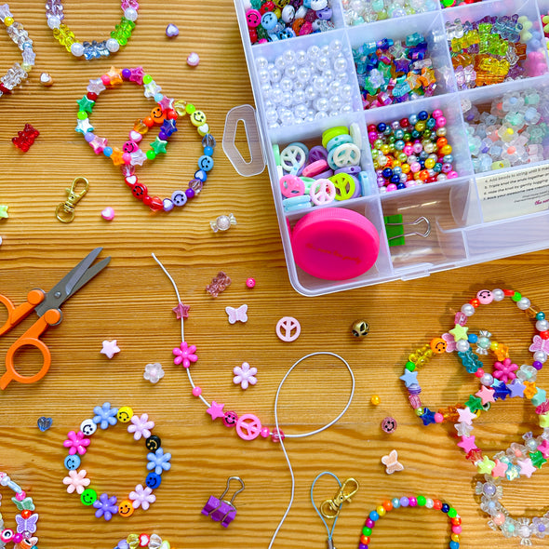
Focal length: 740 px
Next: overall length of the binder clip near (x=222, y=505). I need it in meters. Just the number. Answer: 0.033
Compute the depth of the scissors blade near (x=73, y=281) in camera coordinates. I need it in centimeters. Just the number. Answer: 47.8
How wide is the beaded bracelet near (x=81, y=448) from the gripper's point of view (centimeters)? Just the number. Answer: 6.8
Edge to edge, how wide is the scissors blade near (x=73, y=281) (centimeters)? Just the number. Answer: 1.2
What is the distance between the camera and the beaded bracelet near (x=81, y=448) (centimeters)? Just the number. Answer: 48.0
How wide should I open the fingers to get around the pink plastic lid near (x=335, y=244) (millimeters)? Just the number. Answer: 53
